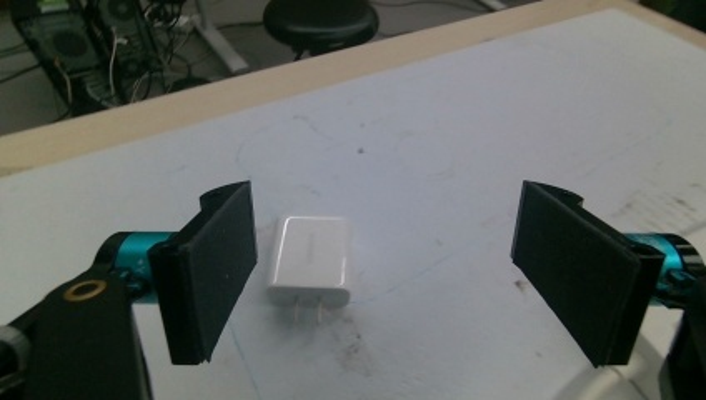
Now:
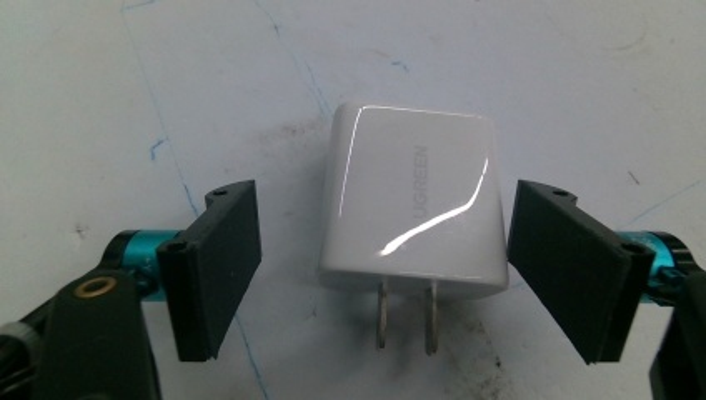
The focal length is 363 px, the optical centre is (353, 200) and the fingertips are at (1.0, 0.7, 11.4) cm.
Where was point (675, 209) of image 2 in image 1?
[460, 256]
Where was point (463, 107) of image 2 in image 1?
[348, 212]
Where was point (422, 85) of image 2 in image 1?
[327, 202]
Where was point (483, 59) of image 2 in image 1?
[361, 185]
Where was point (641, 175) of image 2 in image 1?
[443, 240]
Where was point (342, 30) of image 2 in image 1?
[285, 176]
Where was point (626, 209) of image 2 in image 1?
[432, 259]
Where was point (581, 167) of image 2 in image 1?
[409, 239]
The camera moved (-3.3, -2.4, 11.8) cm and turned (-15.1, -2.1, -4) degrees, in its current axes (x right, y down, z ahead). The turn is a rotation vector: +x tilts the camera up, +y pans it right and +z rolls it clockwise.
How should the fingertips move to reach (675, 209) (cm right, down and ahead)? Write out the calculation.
In image 1: (460, 256)
Lens distortion: small
Corrected for the turn = (460, 256) rotated by (15.1, 2.1, 4) degrees = (473, 168)
Parallax in x = 473 - 675 = -202 px
Pixels from centre = 473 - 353 = 120 px
Depth = (focal length · move right - pixels from centre · move ahead) / parallax = (363 · (-3.3) - 120 · 11.8) / (-202) = (-1197.9 - 1416) / (-202) = -2613.9 / (-202) = 12.9 cm
Right of the camera ≈ 11.6 cm
Down from the camera ≈ 0.3 cm
Offset = (right, down, depth) - fingertips = (11.6, 0.3, 12.9) - (1.0, 0.7, 11.4) = (10.6, -0.4, 1.5) cm
Between the fingers? no
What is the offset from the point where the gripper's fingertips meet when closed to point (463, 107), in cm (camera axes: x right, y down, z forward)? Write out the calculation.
In image 1: (348, 212)
Lens distortion: small
Corrected for the turn = (348, 212) rotated by (15.1, 2.1, 4) degrees = (364, 115)
Parallax in x = 364 - 463 = -99 px
Pixels from centre = 364 - 353 = 11 px
Depth = (focal length · move right - pixels from centre · move ahead) / parallax = (363 · (-3.3) - 11 · 11.8) / (-99) = (-1197.9 - 129.8) / (-99) = -1327.7 / (-99) = 13.4 cm
Right of the camera = (x - centre x) · depth / focal length = (463 - 353) · 13.4 / 363 = 4.1 cm
Down from the camera = (y - centre y) · depth / focal length = (107 - 200) · 13.4 / 363 = -3.4 cm
Offset = (right, down, depth) - fingertips = (4.1, -3.4, 13.4) - (1.0, 0.7, 11.4) = (3.1, -4.1, 2.0) cm
Between the fingers? no
